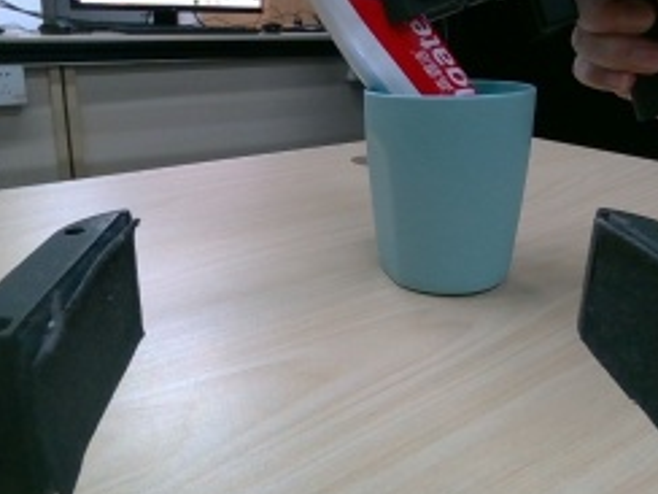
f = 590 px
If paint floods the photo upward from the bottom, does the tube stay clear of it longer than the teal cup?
yes

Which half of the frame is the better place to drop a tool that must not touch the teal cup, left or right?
left

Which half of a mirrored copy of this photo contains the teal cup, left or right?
left

